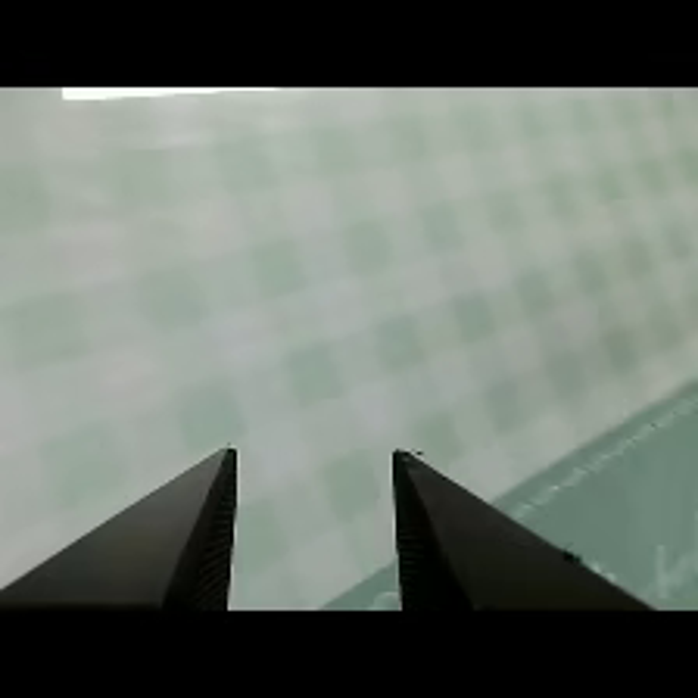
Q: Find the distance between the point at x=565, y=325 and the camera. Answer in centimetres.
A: 62.5 centimetres
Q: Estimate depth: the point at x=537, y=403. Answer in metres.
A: 0.586 metres
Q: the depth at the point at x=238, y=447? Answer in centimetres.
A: 44.9 centimetres
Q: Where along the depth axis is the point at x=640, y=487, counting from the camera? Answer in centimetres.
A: 62.1 centimetres
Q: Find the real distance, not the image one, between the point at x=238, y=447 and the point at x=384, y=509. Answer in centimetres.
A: 11.0 centimetres
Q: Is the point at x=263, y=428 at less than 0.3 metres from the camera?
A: no
